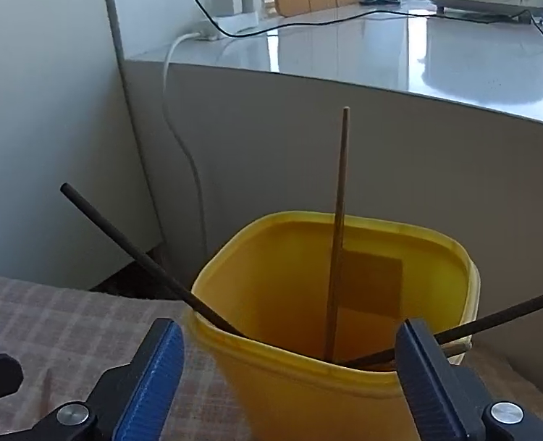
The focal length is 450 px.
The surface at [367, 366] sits 8.5 inches from the camera.
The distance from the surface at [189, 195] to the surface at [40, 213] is 8.5 inches.
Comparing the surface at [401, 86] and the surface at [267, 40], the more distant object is the surface at [267, 40].
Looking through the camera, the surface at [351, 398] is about 7.2 inches away.
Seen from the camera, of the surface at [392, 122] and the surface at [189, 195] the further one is the surface at [189, 195].
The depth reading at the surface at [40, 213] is 22.4 inches.
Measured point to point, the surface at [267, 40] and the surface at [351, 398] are 20.0 inches apart.
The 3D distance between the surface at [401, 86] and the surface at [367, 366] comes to 9.2 inches.
